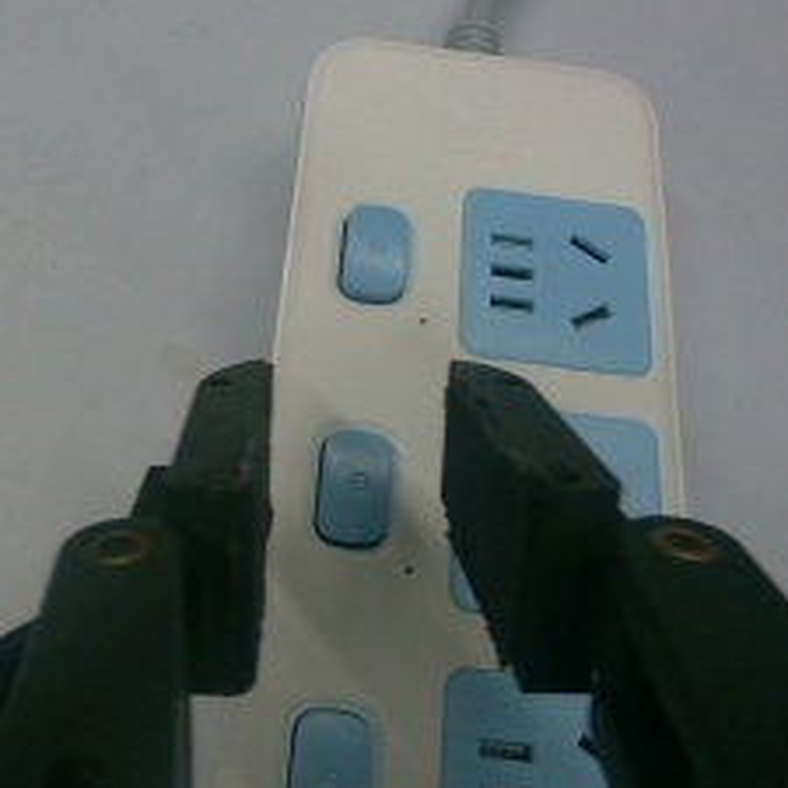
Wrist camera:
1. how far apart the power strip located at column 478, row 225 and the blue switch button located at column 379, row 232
19 mm
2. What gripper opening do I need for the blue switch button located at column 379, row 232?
12 mm
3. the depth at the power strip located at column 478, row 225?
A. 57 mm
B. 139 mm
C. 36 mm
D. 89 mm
B
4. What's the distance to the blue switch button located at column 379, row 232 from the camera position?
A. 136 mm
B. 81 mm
A
